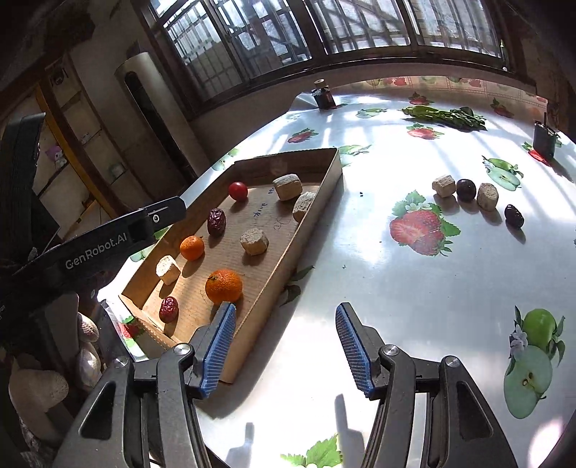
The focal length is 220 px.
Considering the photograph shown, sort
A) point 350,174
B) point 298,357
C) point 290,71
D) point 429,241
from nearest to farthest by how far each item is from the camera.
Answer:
1. point 298,357
2. point 429,241
3. point 350,174
4. point 290,71

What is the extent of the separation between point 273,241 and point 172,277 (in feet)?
0.467

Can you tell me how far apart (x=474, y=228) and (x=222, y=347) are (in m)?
0.238

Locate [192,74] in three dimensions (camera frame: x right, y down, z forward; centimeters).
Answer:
(-90.0, -169.6, 150.7)

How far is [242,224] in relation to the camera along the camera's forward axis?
0.290 m

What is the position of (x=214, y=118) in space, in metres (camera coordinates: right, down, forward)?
(-0.614, -1.131, 1.612)

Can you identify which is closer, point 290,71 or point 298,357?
point 298,357

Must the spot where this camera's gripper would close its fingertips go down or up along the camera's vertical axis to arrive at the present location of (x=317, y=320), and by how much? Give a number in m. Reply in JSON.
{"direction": "down", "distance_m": 0.021}

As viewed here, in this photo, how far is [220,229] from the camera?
0.936 feet

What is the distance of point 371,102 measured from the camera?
513 mm

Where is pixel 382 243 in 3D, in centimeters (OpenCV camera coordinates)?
(9.2, -0.5, 19.4)

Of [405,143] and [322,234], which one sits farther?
[405,143]

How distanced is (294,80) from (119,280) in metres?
1.429

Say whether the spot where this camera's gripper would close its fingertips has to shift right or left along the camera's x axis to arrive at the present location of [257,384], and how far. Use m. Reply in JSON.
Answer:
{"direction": "left", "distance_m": 0.022}

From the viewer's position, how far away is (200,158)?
182.6cm

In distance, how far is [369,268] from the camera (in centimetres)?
18.3

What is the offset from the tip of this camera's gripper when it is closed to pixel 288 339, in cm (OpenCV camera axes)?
(0.2, 3.6, 3.8)

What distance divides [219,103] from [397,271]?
190.6 cm

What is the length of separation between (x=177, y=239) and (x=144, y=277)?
77mm

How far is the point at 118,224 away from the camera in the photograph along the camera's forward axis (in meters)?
0.084

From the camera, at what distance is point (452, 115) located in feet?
0.932

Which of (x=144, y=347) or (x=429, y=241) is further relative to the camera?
(x=144, y=347)

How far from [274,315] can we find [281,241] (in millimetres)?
87

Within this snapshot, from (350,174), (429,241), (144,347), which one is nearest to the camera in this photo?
(429,241)

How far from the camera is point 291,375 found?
0.145m

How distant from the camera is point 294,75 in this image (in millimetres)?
1086

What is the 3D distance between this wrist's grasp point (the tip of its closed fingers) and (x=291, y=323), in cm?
5.3
